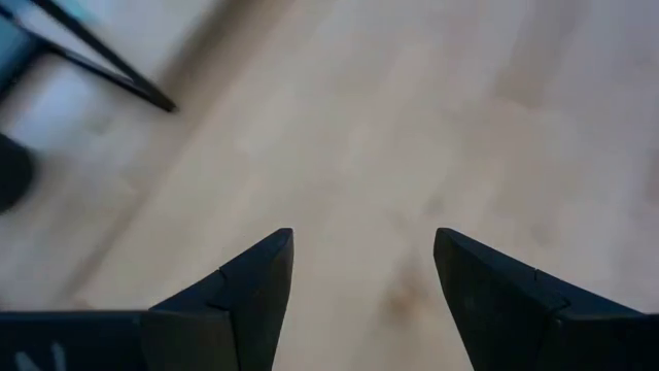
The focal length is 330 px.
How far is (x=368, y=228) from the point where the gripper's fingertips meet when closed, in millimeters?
180

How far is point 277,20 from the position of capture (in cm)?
37.1

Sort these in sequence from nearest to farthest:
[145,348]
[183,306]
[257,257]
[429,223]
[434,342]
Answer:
[145,348] → [183,306] → [257,257] → [434,342] → [429,223]

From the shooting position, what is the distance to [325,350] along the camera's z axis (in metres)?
0.262

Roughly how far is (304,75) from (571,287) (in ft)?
1.047

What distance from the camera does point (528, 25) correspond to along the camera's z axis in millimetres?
329

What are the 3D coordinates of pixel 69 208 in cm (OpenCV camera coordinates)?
(-26.6, 2.0, 33.3)

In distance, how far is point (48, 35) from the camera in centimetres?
34.6

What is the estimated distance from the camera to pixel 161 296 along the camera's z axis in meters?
0.293

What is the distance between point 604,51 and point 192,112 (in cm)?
40.9

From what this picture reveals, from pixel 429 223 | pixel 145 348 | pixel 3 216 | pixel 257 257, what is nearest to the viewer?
pixel 145 348

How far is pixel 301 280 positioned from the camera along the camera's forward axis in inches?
11.09

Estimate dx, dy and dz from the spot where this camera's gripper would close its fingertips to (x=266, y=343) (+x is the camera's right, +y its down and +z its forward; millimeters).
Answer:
(-26, 19, -28)

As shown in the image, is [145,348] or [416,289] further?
[416,289]

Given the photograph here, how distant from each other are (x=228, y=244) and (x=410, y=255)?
0.160 metres

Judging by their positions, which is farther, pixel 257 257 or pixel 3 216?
pixel 3 216

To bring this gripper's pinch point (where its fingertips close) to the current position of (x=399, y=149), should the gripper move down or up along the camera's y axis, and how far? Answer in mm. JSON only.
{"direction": "up", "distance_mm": 55}

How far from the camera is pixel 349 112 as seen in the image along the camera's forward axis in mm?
324

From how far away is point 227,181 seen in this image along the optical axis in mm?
319

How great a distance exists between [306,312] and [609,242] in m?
0.247

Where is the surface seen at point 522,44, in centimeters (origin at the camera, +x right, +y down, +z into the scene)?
(18.6, -14.1, 32.3)

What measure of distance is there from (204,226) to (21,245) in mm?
193

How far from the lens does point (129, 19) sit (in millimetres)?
341

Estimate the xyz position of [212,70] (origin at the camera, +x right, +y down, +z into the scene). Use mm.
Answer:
(-131, -129, 362)

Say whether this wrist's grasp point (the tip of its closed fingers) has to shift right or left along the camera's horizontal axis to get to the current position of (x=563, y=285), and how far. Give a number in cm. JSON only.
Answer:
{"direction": "right", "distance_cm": 3.6}

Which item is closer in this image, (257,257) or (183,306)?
(183,306)

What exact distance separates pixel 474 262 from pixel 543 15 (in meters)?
0.361
